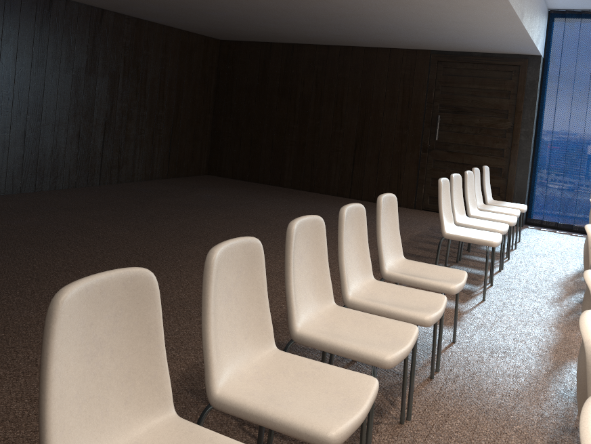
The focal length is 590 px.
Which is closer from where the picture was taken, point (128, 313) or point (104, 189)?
point (128, 313)

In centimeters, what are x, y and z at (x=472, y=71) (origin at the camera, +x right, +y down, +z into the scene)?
(264, -222, 856)

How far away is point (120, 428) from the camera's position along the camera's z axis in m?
1.67

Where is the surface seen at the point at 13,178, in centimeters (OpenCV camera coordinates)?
(-340, -53, 723)

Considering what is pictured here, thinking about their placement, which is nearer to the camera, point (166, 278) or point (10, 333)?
point (10, 333)

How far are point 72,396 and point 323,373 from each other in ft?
2.98

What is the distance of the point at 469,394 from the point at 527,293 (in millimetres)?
2276

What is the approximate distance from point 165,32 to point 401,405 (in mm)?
7688

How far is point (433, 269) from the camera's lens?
376 centimetres

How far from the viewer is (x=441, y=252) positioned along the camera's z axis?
6.41 m

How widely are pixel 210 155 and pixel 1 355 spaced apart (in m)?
7.85

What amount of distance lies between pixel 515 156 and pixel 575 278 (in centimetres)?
299

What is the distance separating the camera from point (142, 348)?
68.3 inches

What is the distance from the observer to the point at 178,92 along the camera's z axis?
31.6ft

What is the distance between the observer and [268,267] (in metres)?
5.19

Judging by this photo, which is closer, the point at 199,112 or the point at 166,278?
the point at 166,278

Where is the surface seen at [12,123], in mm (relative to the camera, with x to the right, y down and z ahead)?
(-3367, -1173, 7031)

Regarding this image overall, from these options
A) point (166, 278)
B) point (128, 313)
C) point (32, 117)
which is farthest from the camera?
point (32, 117)

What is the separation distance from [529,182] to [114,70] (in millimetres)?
6254

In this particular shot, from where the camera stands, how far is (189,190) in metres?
8.83

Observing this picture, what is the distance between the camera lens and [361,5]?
18.6 ft

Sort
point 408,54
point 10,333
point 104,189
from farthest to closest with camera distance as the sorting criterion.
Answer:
point 408,54 → point 104,189 → point 10,333

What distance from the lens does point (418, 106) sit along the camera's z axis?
8.93 meters
